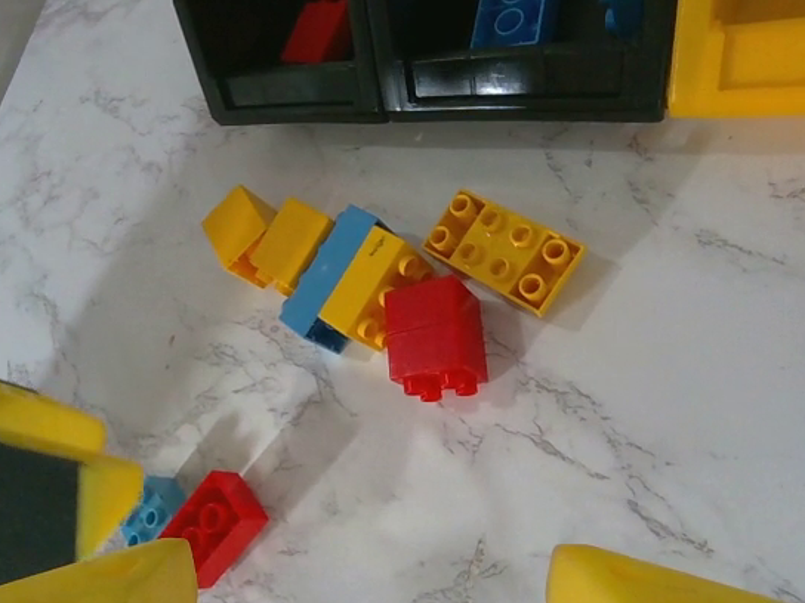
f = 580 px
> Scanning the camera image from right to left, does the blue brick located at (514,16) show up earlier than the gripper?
yes
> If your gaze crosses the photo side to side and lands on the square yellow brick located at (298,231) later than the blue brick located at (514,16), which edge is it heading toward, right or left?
left
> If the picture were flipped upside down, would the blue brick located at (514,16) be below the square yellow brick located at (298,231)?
yes
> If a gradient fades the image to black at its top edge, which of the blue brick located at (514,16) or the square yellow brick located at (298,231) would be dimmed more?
the blue brick
